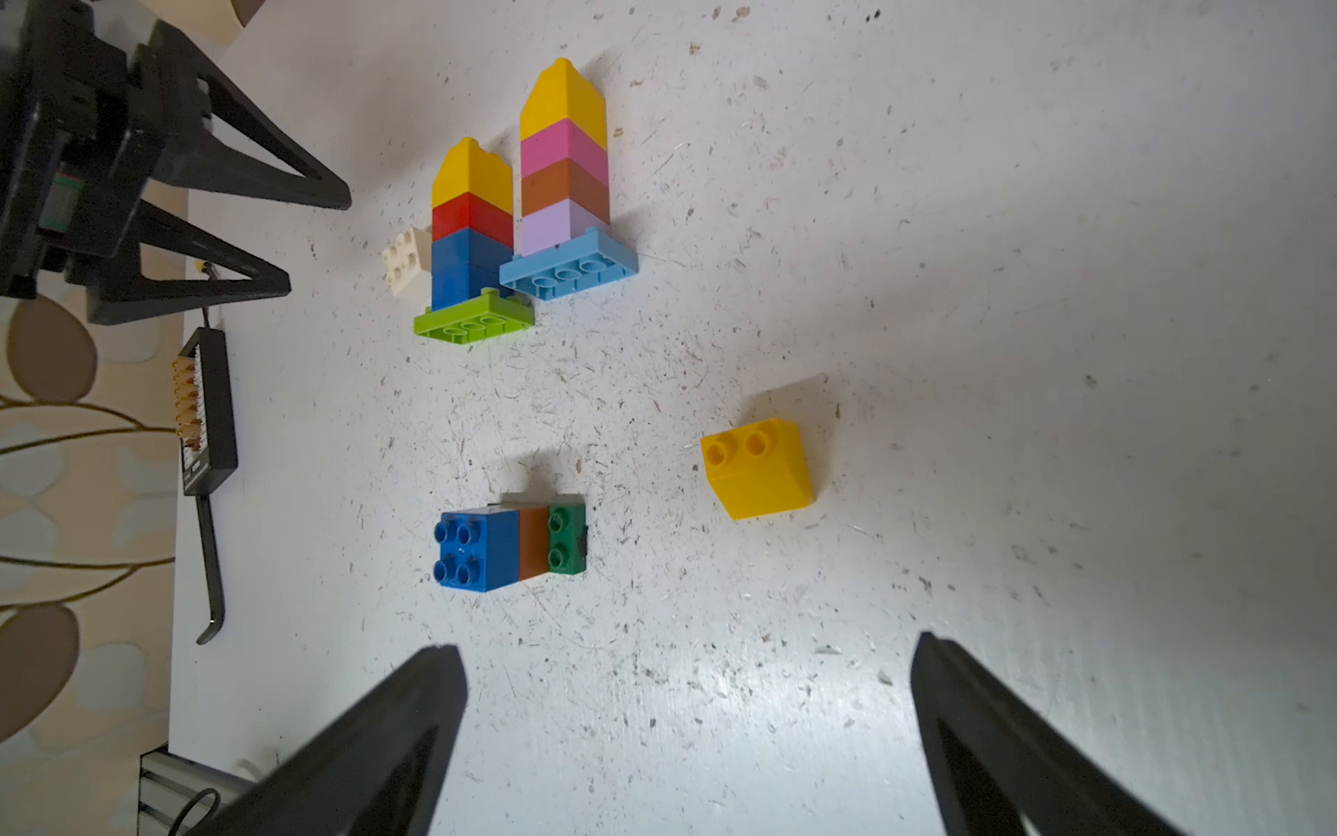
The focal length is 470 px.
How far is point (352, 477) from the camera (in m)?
0.35
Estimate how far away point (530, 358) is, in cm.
27.1
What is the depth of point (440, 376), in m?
0.31
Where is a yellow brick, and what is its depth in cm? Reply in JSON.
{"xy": [754, 457], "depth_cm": 16.8}
